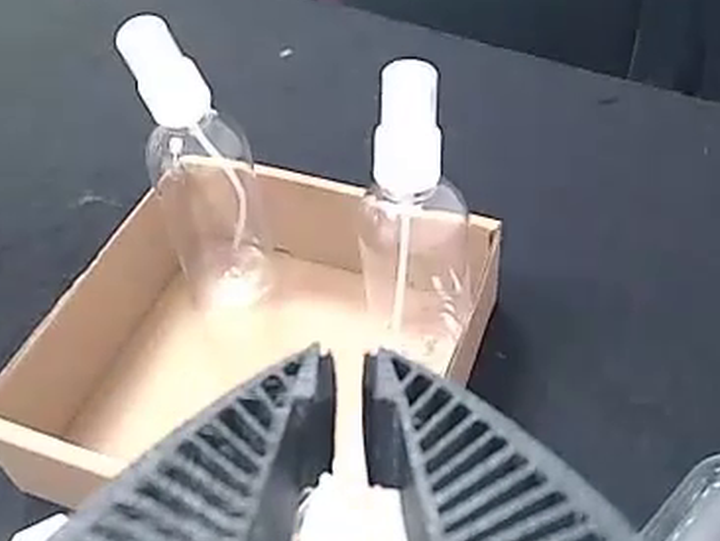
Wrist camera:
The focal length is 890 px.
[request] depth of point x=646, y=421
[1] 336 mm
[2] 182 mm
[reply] 1
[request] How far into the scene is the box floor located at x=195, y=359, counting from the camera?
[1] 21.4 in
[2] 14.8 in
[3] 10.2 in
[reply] 2
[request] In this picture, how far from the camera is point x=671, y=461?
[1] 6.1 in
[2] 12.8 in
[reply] 2
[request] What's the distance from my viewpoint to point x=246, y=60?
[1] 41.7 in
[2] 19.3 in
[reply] 2
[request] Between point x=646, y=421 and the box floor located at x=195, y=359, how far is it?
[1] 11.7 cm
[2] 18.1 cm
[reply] 2
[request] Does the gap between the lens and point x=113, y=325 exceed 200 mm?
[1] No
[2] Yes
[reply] 2
